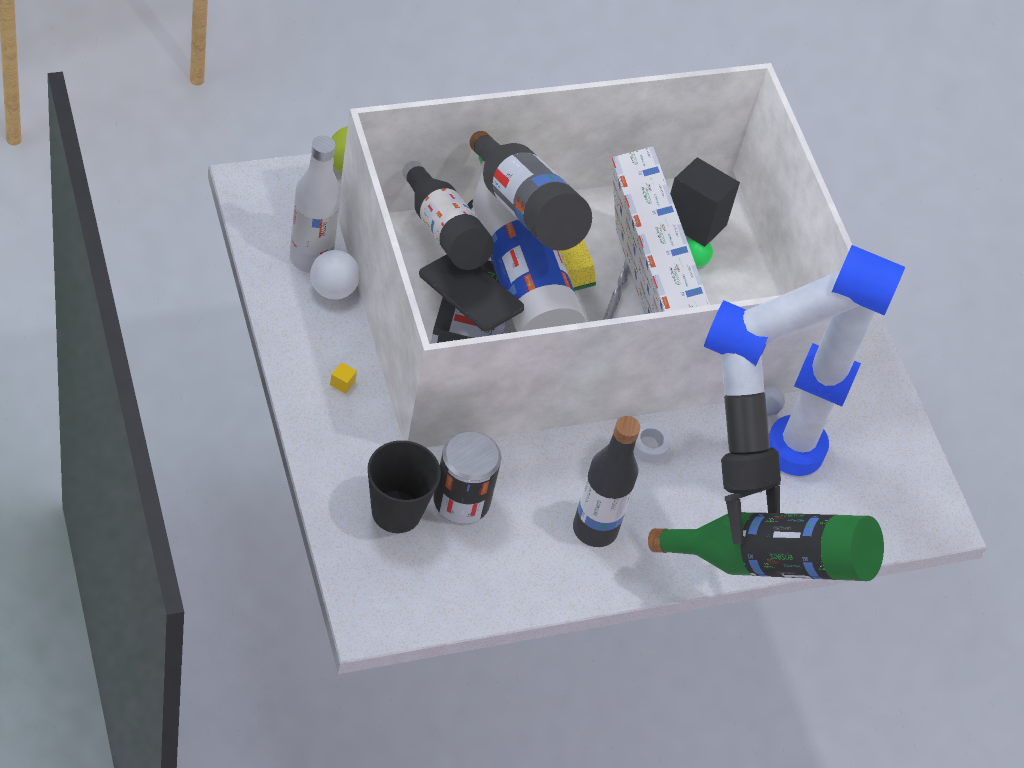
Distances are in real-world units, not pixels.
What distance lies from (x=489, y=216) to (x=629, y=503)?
1.375 feet

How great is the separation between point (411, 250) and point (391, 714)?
89.5 cm

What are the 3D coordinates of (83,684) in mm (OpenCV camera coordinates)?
(-684, 480, 3633)

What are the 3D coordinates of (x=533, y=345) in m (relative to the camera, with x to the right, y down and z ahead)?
(0.027, -0.048, 2.837)

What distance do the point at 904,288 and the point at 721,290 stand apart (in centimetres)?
126.4

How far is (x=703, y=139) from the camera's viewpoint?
324.1 cm

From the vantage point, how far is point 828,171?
451.3 cm

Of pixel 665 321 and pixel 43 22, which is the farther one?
pixel 43 22

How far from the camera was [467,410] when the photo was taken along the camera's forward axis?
2.919 metres

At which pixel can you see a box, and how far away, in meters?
[653,235], 2.976 meters

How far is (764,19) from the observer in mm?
4739

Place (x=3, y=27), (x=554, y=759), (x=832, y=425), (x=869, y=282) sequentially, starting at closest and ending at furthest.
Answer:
(x=869, y=282) < (x=832, y=425) < (x=554, y=759) < (x=3, y=27)

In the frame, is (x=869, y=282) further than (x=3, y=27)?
No

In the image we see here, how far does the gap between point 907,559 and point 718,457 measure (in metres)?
0.280

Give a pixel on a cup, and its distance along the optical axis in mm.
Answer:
[401, 484], 2906 mm

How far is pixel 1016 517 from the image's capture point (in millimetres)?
4084

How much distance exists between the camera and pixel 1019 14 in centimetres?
485.8

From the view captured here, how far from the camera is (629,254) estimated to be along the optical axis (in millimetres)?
3124

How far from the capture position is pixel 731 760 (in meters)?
3.718
